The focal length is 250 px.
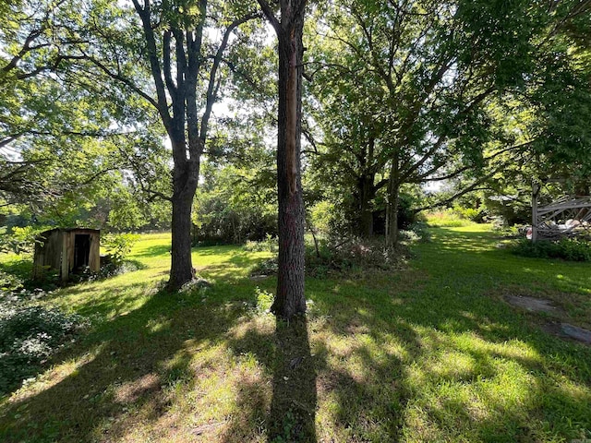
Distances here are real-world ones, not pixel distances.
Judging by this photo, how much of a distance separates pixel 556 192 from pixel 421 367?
12.0 meters

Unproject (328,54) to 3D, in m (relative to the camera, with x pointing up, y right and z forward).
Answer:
(5.53, 1.09, 8.43)

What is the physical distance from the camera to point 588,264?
292 inches

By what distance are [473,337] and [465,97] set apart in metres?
5.27

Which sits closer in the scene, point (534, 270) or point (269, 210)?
point (534, 270)

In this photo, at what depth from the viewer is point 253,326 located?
3766mm

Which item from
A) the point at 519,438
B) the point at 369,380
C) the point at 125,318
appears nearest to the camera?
the point at 519,438

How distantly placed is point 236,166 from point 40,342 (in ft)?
17.8

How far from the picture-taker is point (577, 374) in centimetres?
258

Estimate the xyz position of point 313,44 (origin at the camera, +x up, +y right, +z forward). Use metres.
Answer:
(6.19, 0.63, 8.89)

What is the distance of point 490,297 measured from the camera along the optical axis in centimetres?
491

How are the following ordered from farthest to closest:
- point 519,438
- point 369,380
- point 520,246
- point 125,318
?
point 520,246 > point 125,318 > point 369,380 > point 519,438

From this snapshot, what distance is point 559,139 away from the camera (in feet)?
13.7

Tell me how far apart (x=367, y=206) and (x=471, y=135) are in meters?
5.87

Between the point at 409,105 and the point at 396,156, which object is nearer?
the point at 409,105

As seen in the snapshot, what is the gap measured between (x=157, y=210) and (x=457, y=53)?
915 cm

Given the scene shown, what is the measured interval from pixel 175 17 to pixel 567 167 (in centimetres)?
834

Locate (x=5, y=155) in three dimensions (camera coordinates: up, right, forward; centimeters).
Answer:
(190, -834, 729)

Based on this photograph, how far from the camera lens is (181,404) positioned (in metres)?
2.35

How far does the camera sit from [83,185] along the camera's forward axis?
275 inches

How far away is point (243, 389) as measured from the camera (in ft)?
8.20

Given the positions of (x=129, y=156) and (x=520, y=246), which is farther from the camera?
(x=520, y=246)

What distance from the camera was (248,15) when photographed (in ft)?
18.3
